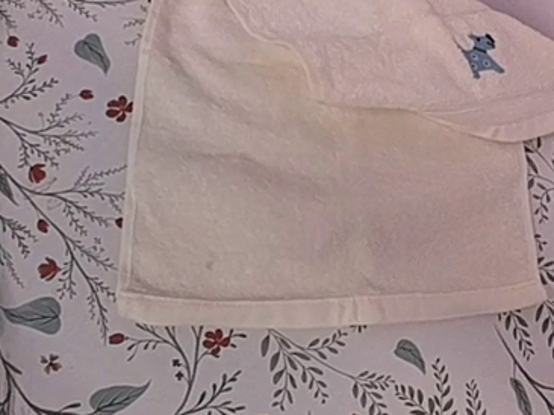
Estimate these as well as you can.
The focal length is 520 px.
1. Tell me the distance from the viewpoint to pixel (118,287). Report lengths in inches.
Estimated at 9.9 in.
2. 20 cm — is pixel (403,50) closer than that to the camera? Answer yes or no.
No.
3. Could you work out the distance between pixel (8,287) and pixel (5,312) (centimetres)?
Best guess: 1.4 cm.
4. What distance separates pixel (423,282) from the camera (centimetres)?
Approximately 27.8 cm.
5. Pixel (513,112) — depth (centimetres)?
About 30.8 cm.
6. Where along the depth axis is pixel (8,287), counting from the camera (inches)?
It's roughly 9.7 in from the lens.
